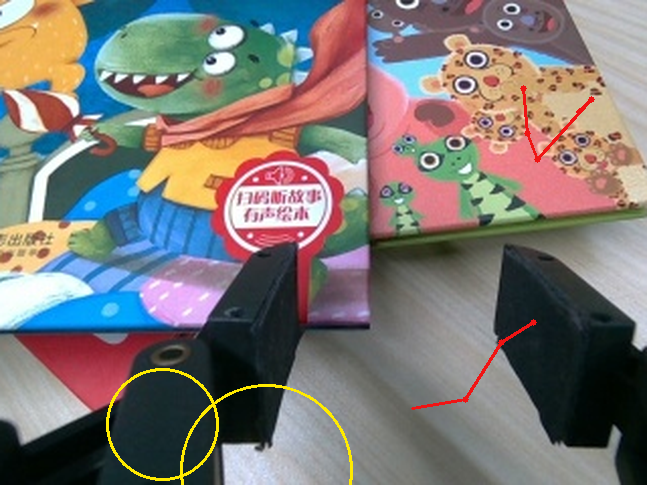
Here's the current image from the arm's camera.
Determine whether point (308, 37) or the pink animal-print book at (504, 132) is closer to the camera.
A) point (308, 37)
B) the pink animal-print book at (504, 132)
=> B) the pink animal-print book at (504, 132)
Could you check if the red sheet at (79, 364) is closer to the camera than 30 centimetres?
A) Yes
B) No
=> A) Yes
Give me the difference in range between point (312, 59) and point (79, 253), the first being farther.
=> 3 centimetres
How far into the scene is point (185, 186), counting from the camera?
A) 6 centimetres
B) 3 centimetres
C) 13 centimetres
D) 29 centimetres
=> C) 13 centimetres
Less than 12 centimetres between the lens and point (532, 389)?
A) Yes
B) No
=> A) Yes
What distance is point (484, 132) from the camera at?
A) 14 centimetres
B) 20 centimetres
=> A) 14 centimetres
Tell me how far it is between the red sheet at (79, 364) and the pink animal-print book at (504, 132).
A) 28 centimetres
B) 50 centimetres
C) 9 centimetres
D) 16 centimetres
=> D) 16 centimetres
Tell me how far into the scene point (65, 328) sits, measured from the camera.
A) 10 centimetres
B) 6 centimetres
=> A) 10 centimetres
